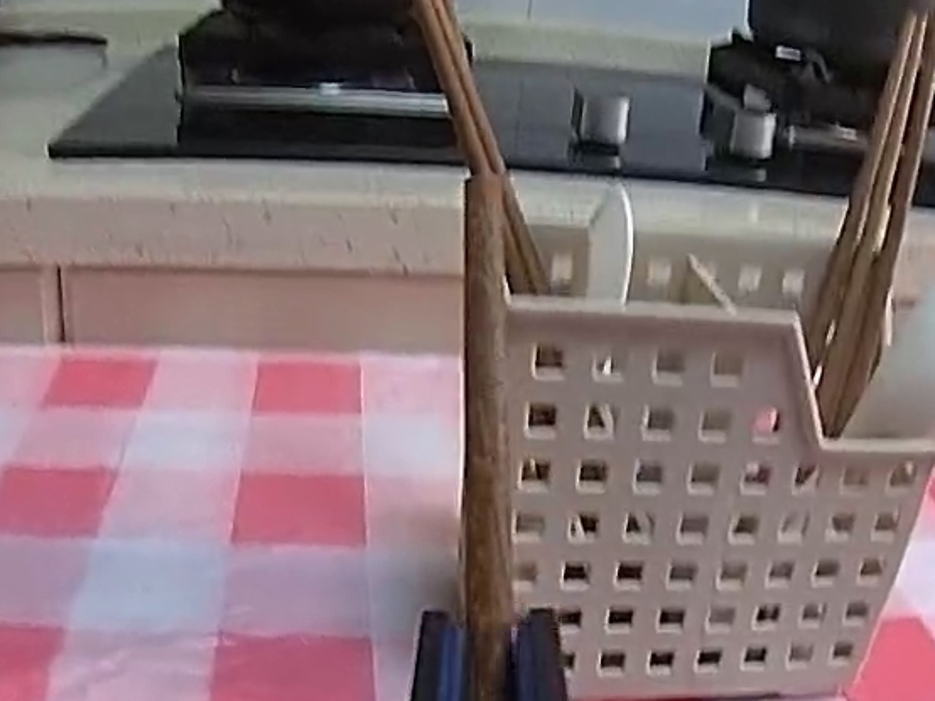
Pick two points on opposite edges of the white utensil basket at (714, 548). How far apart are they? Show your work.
Actual span ≈ 15.6 cm
Opposite edges: (715, 243), (730, 695)
Span in the image = √((730 - 715)² + (695 - 243)²) = 452 px
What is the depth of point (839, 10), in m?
0.773
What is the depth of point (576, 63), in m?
1.038
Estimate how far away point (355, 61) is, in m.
0.726
